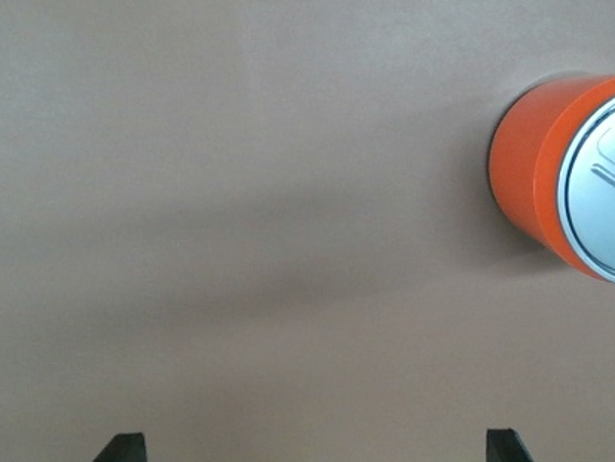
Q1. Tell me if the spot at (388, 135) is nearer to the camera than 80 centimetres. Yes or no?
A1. Yes

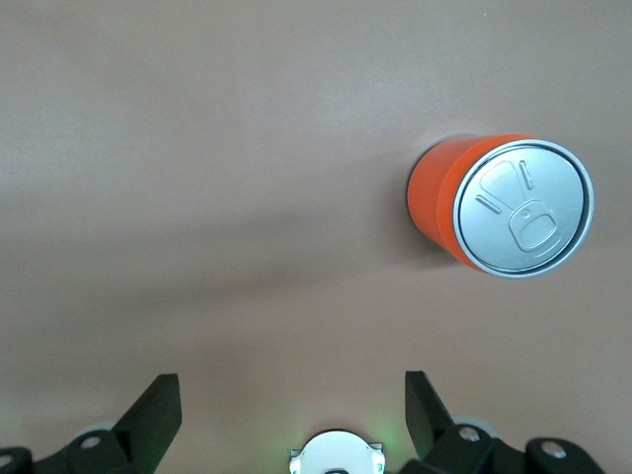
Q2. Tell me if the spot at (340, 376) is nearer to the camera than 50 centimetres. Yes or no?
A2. No

